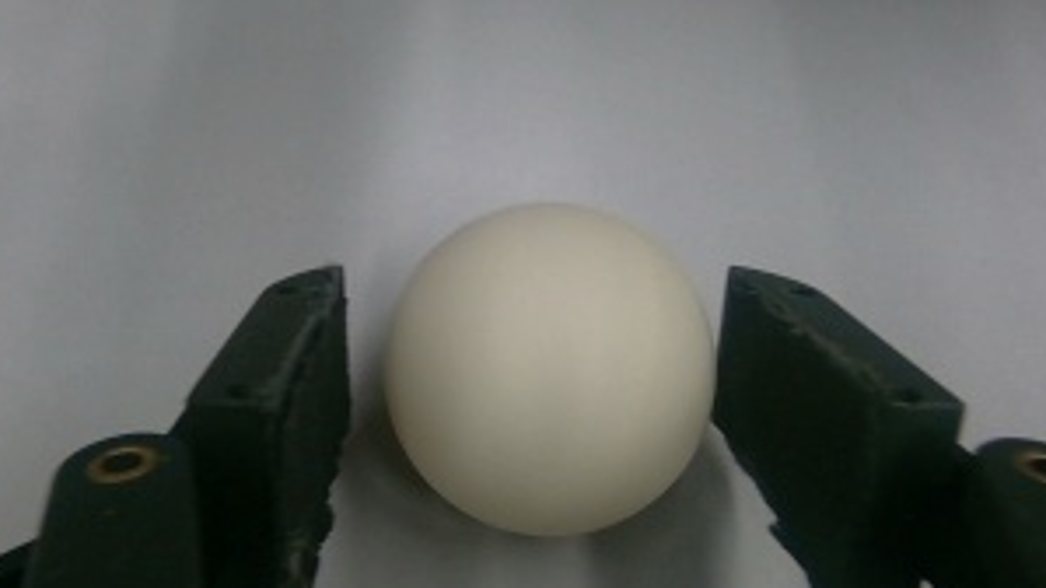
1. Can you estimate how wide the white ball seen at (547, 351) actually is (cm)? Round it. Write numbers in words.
three centimetres
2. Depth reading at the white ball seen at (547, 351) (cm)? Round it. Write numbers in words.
eight centimetres
